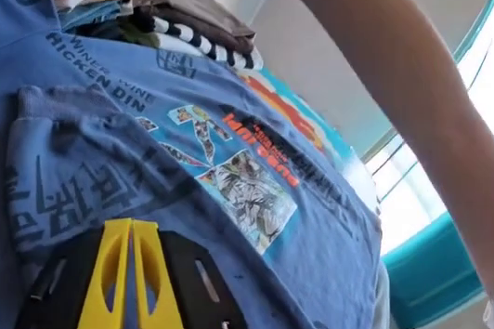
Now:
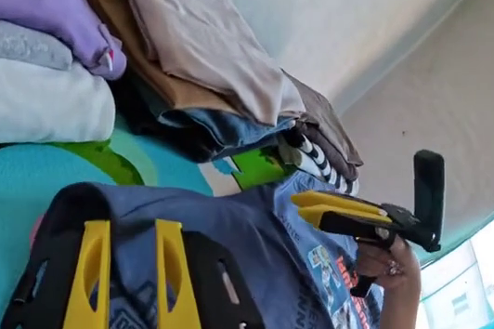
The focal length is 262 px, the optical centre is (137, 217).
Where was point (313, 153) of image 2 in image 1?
[173, 31]
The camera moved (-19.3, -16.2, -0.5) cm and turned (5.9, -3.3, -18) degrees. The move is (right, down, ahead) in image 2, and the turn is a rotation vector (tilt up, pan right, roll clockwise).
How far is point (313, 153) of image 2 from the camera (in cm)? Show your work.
Match in image 1: (173, 31)
Lens distortion: too large to triangulate
Depth ≈ 53.6 cm
